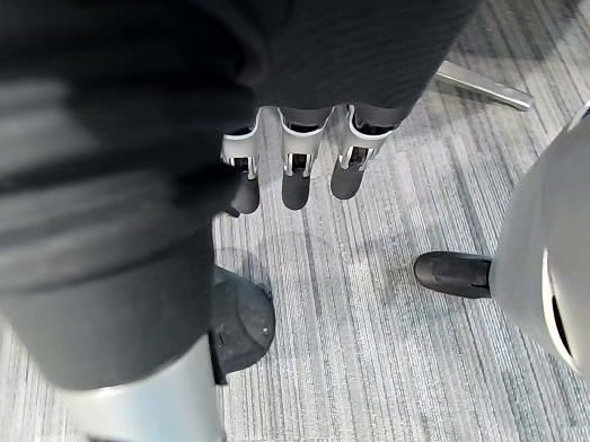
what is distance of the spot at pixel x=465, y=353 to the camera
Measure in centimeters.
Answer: Depth: 52.0 cm.
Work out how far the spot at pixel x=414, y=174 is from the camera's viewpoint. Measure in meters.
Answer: The spot at pixel x=414, y=174 sits about 0.611 m away.
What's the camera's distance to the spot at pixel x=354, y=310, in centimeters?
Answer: Looks like 58.2 cm.
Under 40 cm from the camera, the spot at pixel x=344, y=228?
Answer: nope
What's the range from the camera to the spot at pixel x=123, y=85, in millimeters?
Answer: It's 44 mm away.
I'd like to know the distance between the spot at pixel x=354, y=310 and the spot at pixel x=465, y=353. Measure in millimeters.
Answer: They're about 171 mm apart.
